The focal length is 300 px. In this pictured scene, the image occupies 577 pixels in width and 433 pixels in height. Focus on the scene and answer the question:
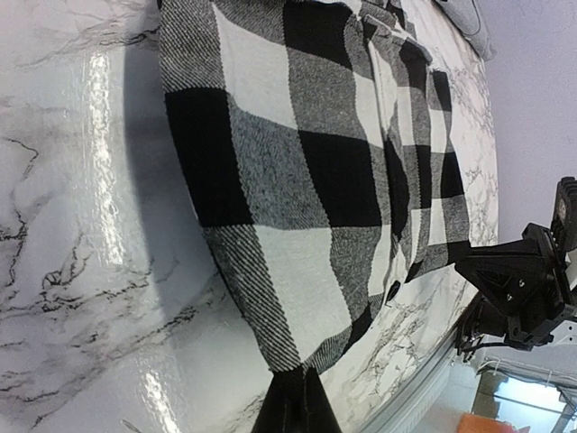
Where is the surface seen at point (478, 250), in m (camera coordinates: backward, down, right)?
(-0.230, 0.024, 0.159)

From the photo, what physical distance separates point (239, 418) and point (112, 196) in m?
0.138

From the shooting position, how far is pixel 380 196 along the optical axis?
144 mm

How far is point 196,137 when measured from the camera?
79 mm

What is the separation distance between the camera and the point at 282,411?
0.217ft

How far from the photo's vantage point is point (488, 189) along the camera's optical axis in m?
0.480

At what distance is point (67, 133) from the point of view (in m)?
0.090

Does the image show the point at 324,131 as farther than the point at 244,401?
No

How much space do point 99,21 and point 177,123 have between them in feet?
0.244

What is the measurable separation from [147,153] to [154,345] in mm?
83

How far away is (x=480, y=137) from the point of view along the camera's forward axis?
1.435 ft

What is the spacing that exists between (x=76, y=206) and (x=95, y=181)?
12 millimetres

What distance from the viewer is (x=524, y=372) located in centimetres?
55.1

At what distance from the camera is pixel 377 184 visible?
14.3 cm

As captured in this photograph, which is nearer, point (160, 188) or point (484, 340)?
point (160, 188)

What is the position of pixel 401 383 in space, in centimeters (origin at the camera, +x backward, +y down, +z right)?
(-28.7, 17.6, 11.7)

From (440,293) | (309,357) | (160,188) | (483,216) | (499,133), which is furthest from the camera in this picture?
(499,133)

